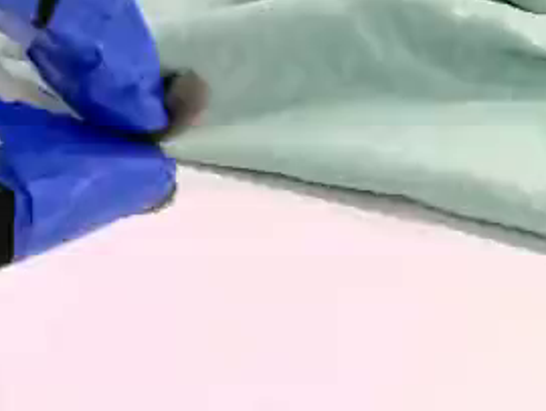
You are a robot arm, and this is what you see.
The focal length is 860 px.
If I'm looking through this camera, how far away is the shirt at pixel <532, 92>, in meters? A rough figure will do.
Estimated at 0.09 meters.
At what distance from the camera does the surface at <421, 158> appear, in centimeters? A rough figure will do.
It's about 9 centimeters away.
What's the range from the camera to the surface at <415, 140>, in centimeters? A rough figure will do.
Estimated at 9 centimeters.
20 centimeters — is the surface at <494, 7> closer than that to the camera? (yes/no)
yes
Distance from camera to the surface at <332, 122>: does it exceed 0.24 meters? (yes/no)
no
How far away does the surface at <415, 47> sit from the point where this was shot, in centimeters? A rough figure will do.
About 10 centimeters from the camera.
